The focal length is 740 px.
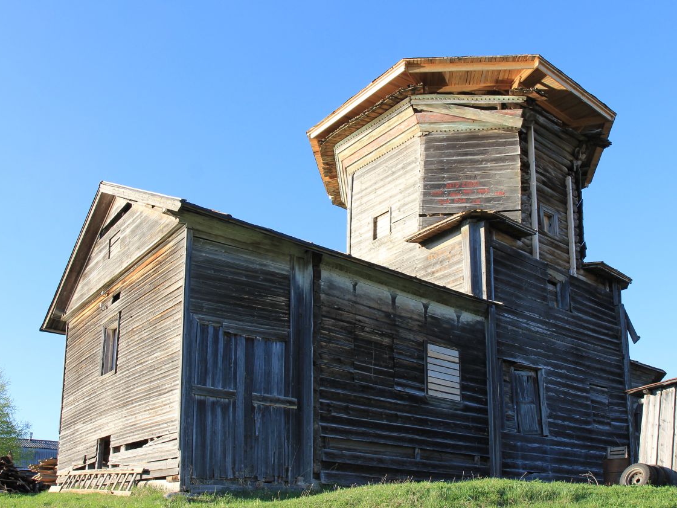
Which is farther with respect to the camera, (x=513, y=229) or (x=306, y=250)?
(x=513, y=229)

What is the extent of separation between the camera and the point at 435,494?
11.9 meters

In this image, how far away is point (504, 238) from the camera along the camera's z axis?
65.3ft

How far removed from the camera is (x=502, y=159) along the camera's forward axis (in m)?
21.1

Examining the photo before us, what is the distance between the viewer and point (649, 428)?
55.6 ft

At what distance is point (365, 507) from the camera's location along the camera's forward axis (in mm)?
11489

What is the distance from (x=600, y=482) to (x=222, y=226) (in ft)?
41.8

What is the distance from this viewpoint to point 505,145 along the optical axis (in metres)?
21.3

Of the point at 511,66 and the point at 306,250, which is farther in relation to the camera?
the point at 511,66

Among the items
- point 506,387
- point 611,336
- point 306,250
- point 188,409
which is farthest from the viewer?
point 611,336

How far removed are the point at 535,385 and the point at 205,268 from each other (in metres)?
9.72

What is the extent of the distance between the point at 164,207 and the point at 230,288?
202 centimetres

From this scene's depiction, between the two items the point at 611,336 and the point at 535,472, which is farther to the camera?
the point at 611,336

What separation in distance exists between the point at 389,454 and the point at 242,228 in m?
5.69

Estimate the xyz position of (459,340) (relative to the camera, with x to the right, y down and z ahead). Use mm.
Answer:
(2928, 2094, 18022)

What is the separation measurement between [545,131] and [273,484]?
13.7 m

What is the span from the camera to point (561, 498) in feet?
40.3

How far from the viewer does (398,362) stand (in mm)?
16614

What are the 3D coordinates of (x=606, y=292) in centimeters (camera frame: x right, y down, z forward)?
(809, 117, 2243)

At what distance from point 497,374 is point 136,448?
8.70 metres

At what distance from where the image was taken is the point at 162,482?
1334 centimetres

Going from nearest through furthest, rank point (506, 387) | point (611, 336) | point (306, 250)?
point (306, 250), point (506, 387), point (611, 336)

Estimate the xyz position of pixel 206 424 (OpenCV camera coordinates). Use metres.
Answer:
(-2.37, 3.07, 13.44)
